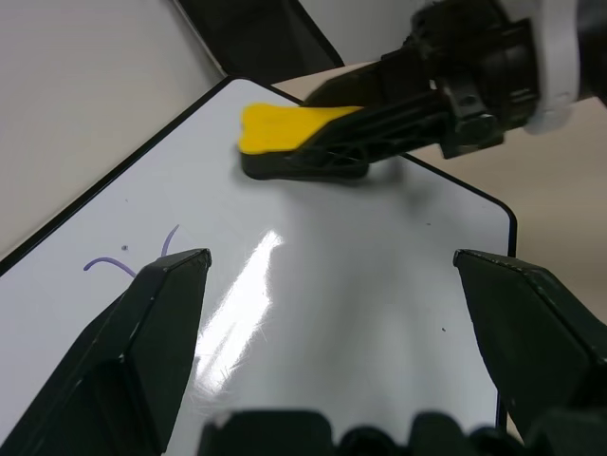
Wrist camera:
Which sits closer to the camera, point (157, 228) or point (358, 218), in this frame?
point (157, 228)

Who's farther from the camera here, point (494, 106) or point (100, 336)?
point (494, 106)

Check whether the distance from the camera to point (453, 81) exceeds 0.096 m. Answer yes or no.
yes

Between point (101, 189) and point (600, 79), what's closest to the camera?
point (600, 79)

What's the distance between point (101, 189) and point (358, 218), in m?
0.127 m

